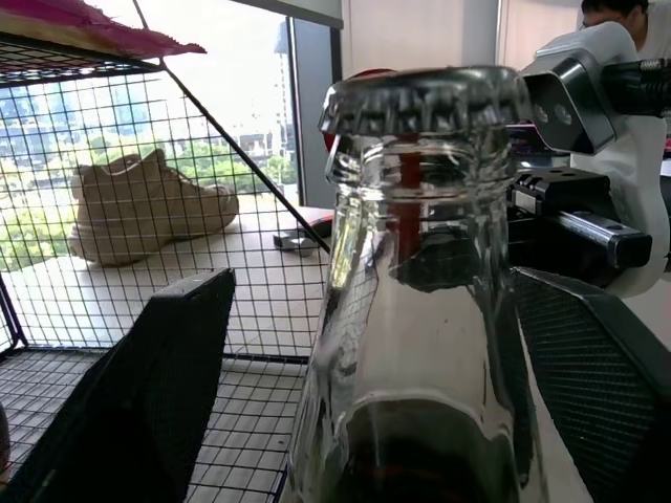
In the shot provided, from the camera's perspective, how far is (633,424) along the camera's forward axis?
6.0 cm

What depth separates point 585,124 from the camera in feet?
0.48

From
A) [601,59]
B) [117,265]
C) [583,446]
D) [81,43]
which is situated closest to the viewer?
[583,446]

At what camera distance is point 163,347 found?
0.06 meters

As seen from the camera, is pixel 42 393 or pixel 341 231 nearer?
pixel 341 231

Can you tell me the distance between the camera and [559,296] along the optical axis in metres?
0.08

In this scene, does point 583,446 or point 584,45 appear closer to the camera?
point 583,446

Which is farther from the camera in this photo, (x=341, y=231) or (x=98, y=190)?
(x=98, y=190)

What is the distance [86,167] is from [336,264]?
1.658 ft

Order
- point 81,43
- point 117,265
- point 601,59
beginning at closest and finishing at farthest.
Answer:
point 601,59 → point 81,43 → point 117,265

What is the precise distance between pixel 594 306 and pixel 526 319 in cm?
1.7

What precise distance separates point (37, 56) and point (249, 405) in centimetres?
21.0

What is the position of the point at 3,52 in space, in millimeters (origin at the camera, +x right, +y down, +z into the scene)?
(-147, -89, 181)

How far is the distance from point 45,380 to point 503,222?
12.23 inches

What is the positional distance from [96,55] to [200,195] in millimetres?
439

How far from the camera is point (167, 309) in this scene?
7.0 centimetres

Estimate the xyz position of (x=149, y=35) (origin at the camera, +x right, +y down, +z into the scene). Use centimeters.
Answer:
(-9.7, -11.4, 21.4)

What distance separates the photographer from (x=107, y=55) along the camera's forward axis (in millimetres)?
217

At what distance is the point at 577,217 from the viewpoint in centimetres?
16.6

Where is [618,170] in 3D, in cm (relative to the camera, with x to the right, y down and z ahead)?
(11.3, -3.3, 16.3)

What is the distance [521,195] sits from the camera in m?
0.18

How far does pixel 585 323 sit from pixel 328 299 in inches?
1.91

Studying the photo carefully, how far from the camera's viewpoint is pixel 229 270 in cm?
9.9
